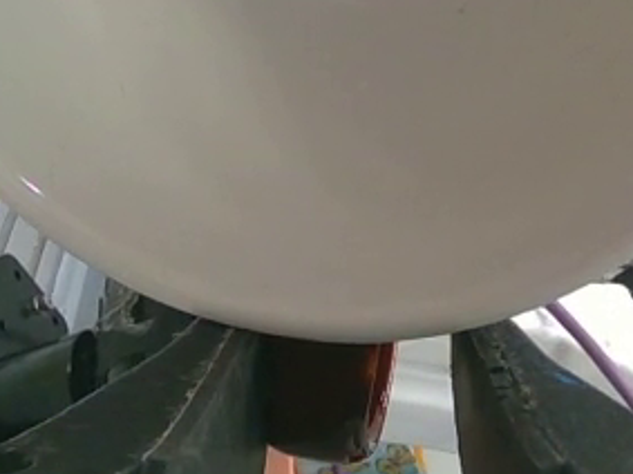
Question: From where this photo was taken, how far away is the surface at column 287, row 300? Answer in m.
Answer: 0.111

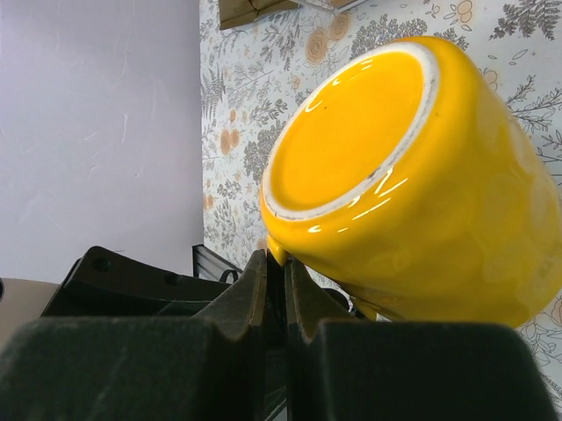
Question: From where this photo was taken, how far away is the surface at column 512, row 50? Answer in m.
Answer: 0.235

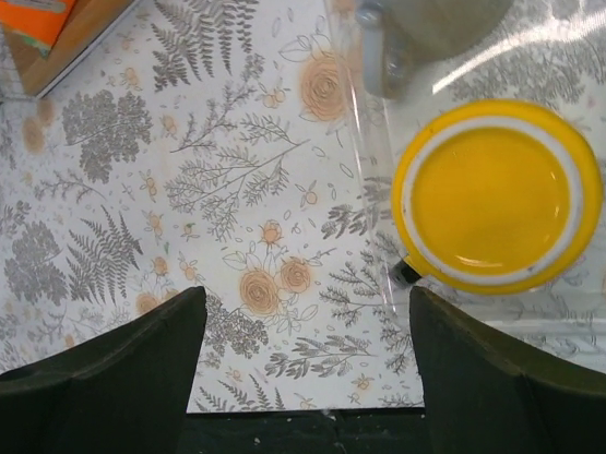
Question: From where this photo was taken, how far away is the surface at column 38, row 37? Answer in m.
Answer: 0.384

